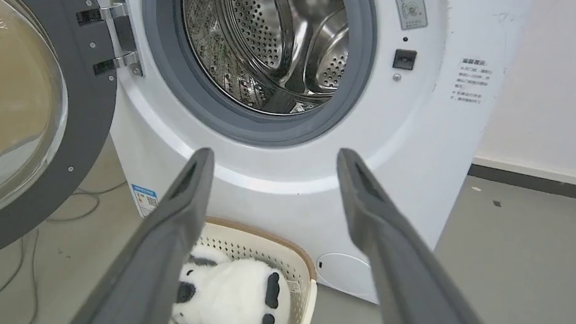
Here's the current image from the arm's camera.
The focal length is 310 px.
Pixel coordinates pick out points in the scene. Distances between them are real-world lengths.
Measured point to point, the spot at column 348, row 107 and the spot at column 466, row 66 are 5 inches apart.
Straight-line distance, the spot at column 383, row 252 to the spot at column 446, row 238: 31 inches.
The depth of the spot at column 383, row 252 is 3 inches.
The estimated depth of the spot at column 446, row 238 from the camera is 30 inches.
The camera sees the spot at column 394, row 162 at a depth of 16 inches.
